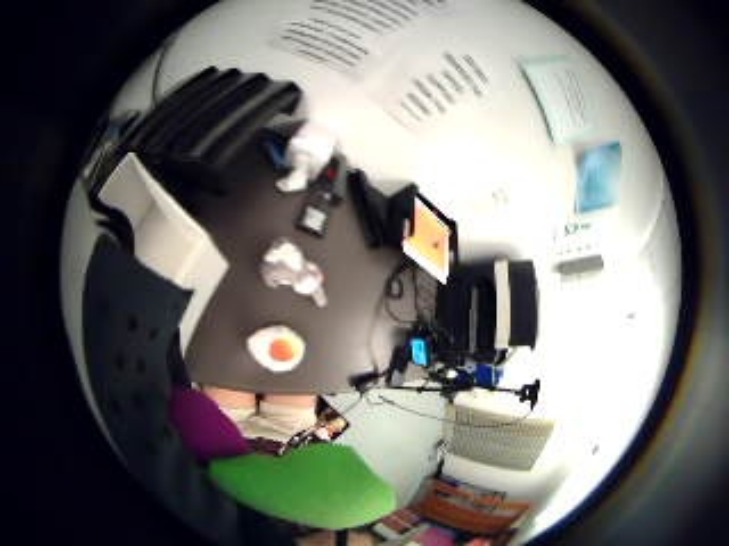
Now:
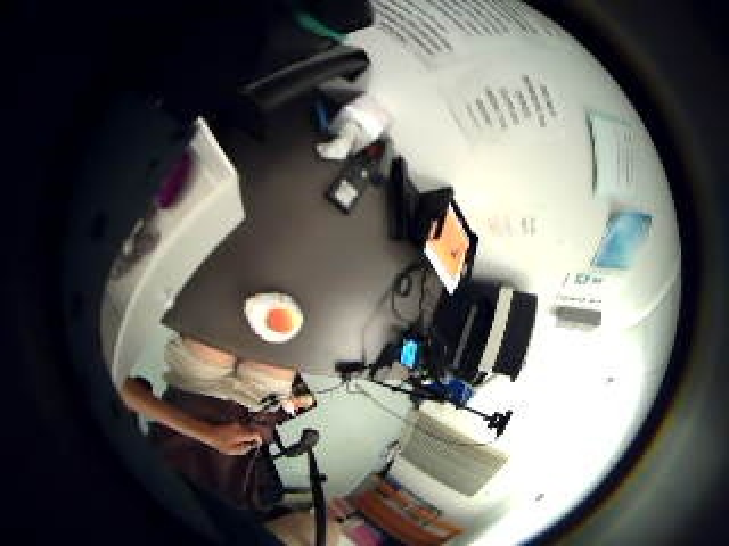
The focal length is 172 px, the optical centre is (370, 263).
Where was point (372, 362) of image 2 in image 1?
[385, 369]
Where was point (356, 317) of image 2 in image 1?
[357, 329]
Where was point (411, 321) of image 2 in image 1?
[412, 321]
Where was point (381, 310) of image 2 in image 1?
[380, 317]
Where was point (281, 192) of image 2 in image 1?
[255, 234]
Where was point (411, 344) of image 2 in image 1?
[417, 342]
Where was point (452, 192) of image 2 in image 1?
[415, 187]
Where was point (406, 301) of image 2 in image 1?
[401, 302]
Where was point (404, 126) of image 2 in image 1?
[351, 140]
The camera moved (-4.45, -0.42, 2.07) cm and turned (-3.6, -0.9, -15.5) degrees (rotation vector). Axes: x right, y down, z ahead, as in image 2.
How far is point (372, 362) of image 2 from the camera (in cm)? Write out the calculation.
Match in image 1: (385, 369)
Lens distortion: too large to triangulate
Estimated depth ~ 56.2 cm
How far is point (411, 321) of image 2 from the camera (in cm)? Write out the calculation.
Match in image 1: (412, 321)
Lens distortion: small
Without the rotation = (412, 321) rotated by (3.6, 0.9, 15.5) degrees = (399, 319)
Parallax in x = 399 - 411 = -12 px
Pixels from centre = 399 - 370 = 29 px
Depth = (focal length * move right - pixels from centre * move ahead) / parallax = (172 * (-4.45) - 29 * 2.07) / (-12) = (-765.4 - 60.03) / (-12) = -825.43 / (-12) = 68.8 cm
